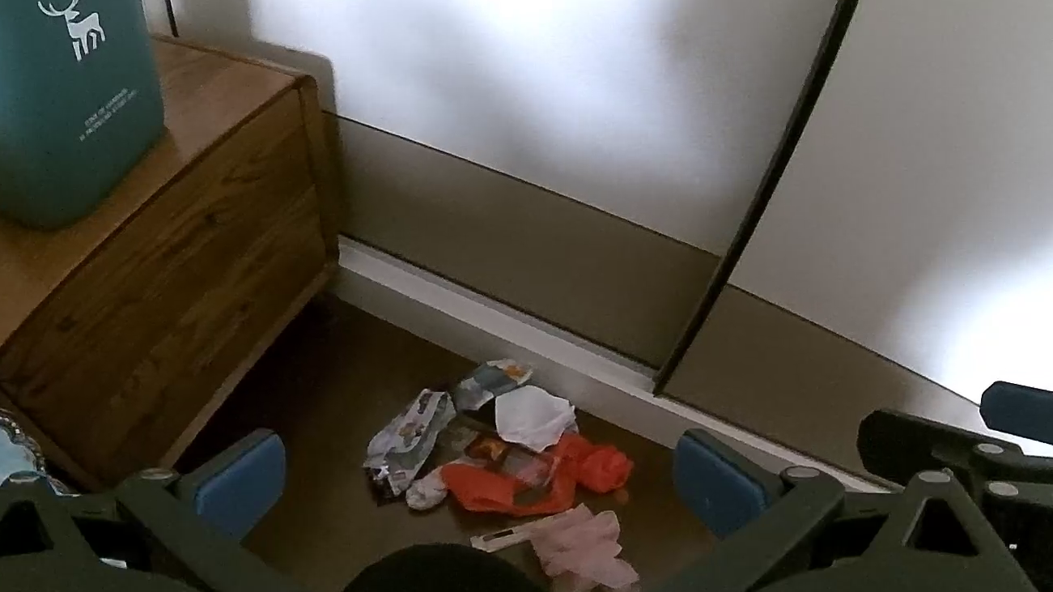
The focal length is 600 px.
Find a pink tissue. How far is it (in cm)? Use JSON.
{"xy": [585, 548], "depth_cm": 89.0}
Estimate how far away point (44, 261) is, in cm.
52.7
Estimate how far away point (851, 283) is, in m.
0.641
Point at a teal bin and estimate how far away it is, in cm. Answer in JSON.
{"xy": [27, 50], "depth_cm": 39.2}
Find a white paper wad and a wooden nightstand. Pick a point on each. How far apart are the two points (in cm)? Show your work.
White paper wad: pixel (530, 416), depth ≈ 100.9 cm
Wooden nightstand: pixel (164, 269), depth ≈ 67.0 cm
Gap in the image plane ≈ 53.0 cm
Depth gap = 100.9 - 67.0 = 33.9 cm
Distance = √(gap in the image plane² + depth gap²) = √(53.0² + 33.9²) = 62.9 cm
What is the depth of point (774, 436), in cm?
90.8
